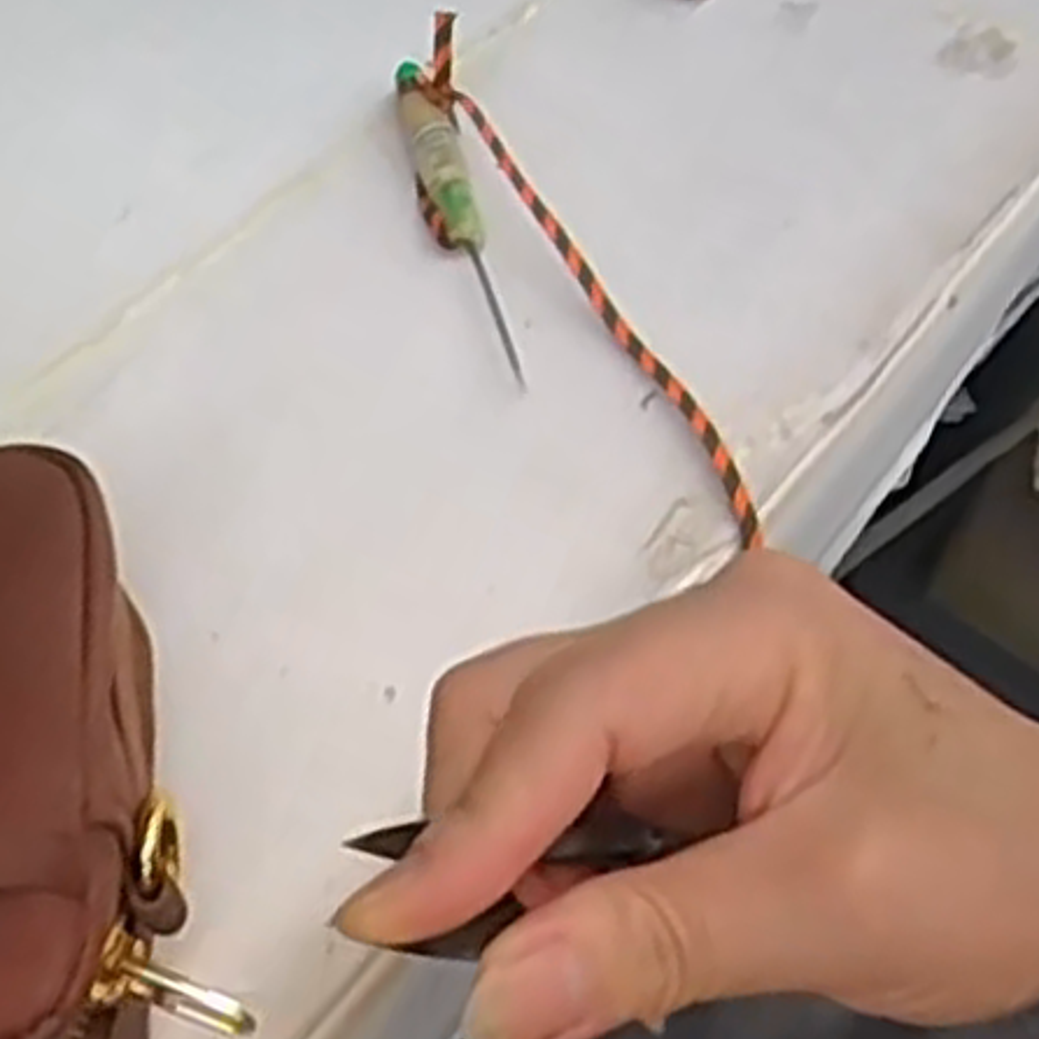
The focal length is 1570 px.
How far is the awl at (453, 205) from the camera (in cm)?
41.0
